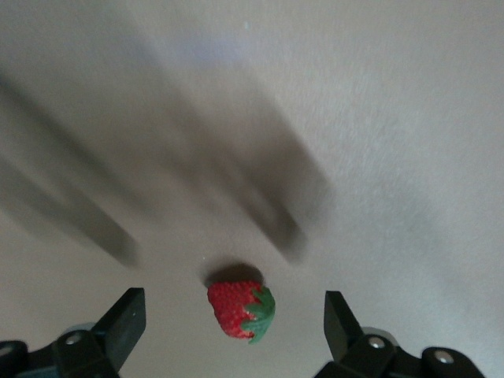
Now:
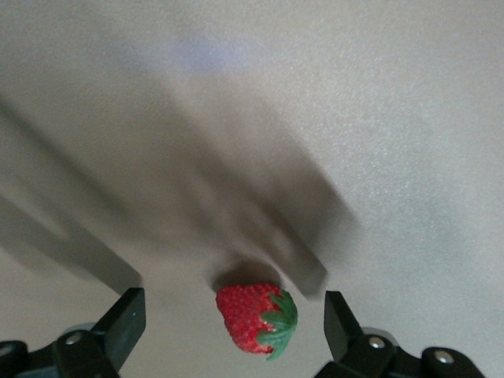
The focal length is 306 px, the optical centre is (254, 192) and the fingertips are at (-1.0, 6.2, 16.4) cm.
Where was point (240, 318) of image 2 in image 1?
[227, 309]
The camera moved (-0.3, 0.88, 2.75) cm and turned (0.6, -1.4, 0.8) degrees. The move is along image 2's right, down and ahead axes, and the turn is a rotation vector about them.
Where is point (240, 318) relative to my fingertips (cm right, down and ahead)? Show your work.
Same point in image 1: (227, 309)
Lens distortion: small
With the camera's turn undone = (227, 309) rotated by (-0.6, 1.4, -0.8) degrees = (236, 313)
Shift in y = 313 − 318 = -5 px, too small to triangulate
Depth ≈ 13.8 cm
Right of the camera = (x − centre x) × depth / focal length = (240 − 254) × 13.8 / 306 = -0.6 cm
Down from the camera = (y − centre y) × depth / focal length = (318 − 192) × 13.8 / 306 = 5.7 cm
From the fingertips = (right, down, depth) − fingertips = (-0.6, 5.7, 13.8) − (-1.0, 6.2, 16.4) = (0.4, -0.5, -2.6) cm
Is that point where the fingertips would close? maybe
